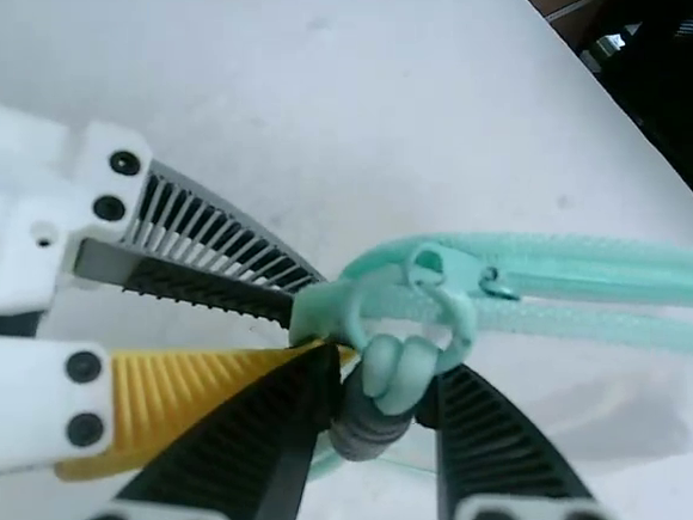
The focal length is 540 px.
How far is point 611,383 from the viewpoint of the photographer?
0.329 meters

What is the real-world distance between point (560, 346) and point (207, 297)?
249 millimetres

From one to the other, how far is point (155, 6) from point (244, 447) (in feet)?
1.166

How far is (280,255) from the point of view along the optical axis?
168 mm

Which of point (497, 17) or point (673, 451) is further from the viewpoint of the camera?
point (497, 17)

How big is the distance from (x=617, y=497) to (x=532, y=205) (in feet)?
0.621

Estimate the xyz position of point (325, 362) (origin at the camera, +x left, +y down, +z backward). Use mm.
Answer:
(5, 23, -123)

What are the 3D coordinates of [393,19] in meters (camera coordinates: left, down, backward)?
(-0.036, -0.181, -0.410)

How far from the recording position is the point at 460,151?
37.4cm

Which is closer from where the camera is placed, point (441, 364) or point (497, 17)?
point (441, 364)

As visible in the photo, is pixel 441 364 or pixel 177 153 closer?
pixel 441 364

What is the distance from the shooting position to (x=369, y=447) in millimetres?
125

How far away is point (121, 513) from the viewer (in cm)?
7.5

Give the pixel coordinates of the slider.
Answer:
(435, 276)

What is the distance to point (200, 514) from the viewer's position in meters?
0.075

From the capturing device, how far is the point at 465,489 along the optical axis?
0.084 metres

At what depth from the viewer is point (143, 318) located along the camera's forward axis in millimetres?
283

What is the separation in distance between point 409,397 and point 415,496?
0.189 m
